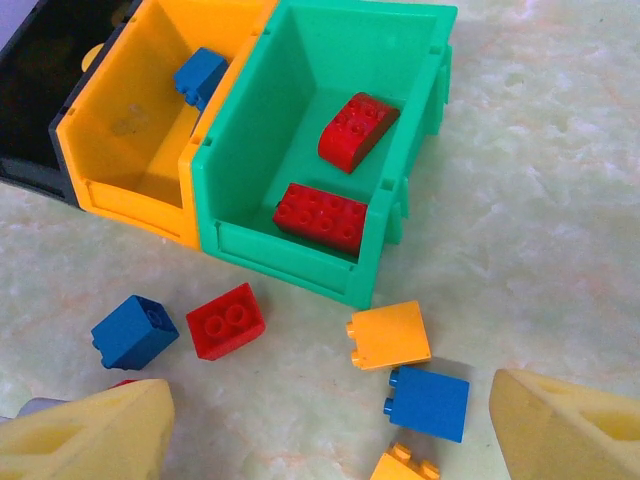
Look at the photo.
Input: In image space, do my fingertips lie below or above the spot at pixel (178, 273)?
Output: below
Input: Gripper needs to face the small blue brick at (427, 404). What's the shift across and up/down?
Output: 5.5 cm right and 9.8 cm down
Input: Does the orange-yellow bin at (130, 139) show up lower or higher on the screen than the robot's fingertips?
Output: higher
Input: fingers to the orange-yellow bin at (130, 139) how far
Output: 30.0 cm
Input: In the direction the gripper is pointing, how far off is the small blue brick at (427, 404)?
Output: 8.6 cm
